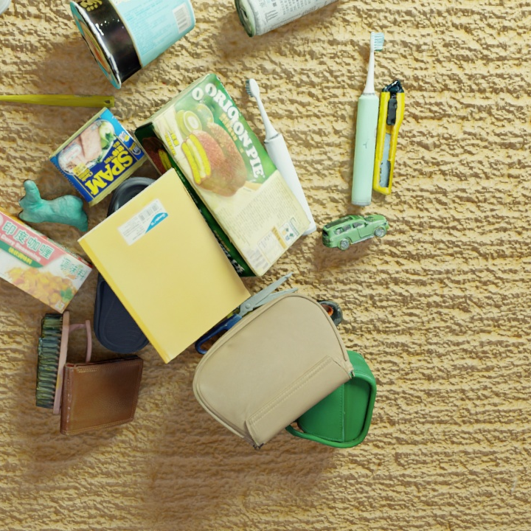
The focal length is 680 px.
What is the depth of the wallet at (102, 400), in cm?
93.9
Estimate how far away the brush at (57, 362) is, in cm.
93.5
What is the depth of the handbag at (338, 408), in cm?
96.9
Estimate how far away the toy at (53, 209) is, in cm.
87.6
